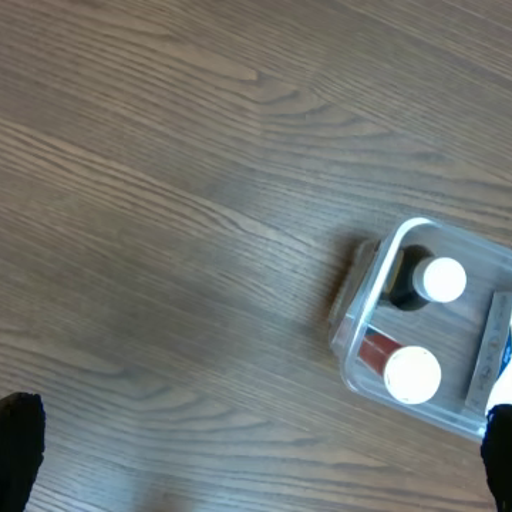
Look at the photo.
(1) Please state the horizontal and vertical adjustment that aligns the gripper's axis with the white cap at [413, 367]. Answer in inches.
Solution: 3.5 in to the right / 4.2 in down.
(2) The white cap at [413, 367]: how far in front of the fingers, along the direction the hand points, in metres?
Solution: Approx. 0.146 m.
